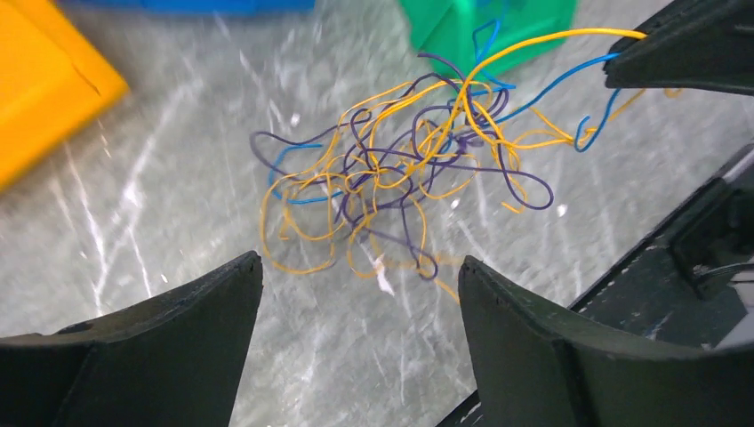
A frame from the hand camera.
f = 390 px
Question: How far is it, along the gripper's heading, from the fingertips to the green bin at pixel 444,20?
Answer: Around 0.197 m forward.

Question: From where this photo was taken, how far away is the yellow bin at pixel 61,84?
Answer: The camera is 0.207 m from the yellow bin at pixel 61,84.

Question: How far left or right of the fingertips is the green bin at pixel 444,20?
Answer: I'd say 0.052 m right.

Question: Would you say the yellow bin at pixel 61,84 is left or right of the gripper?
Answer: Left for the yellow bin at pixel 61,84.

